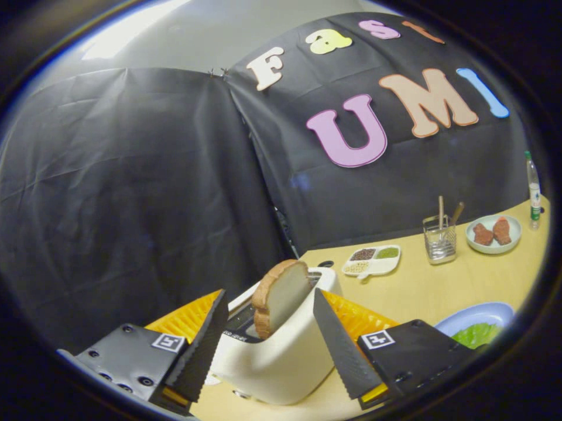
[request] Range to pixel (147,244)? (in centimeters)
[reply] 48.7 centimeters.
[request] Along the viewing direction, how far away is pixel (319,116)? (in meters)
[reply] 0.749 meters.
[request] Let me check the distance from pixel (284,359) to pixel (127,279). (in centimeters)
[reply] 55.6 centimeters.
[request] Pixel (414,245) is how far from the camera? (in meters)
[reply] 0.473 meters.
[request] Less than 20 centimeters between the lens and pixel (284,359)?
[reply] Yes.
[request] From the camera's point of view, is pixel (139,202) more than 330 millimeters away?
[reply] Yes.
